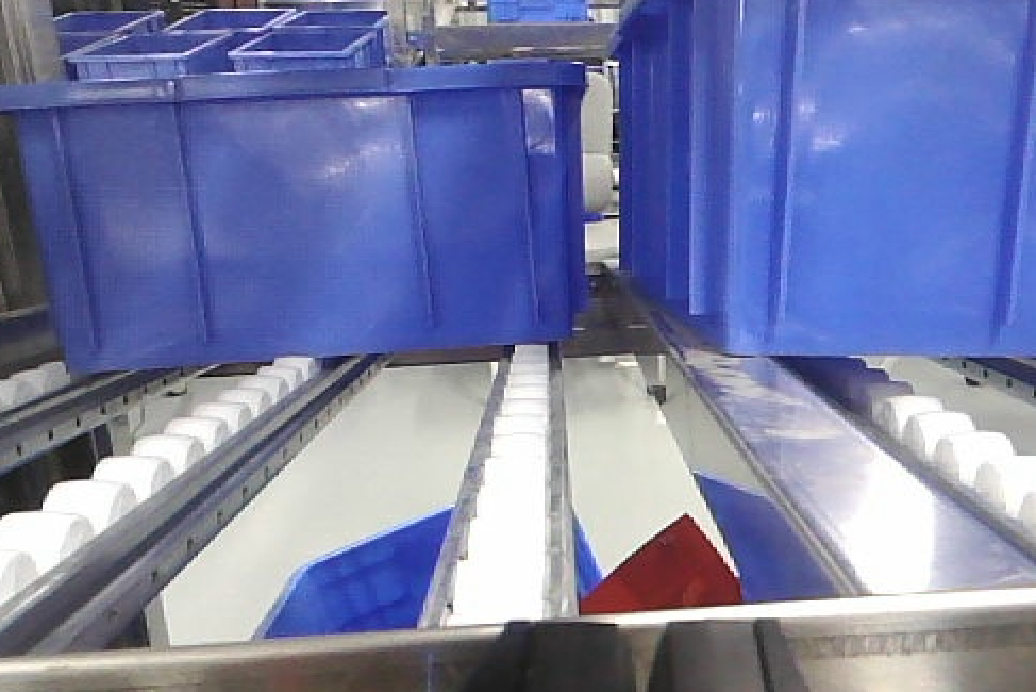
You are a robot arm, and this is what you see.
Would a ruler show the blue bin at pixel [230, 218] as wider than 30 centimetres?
nope
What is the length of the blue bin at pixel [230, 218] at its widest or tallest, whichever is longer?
30.1 centimetres end to end.
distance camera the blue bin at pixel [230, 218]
I'd estimate 58.7 centimetres.
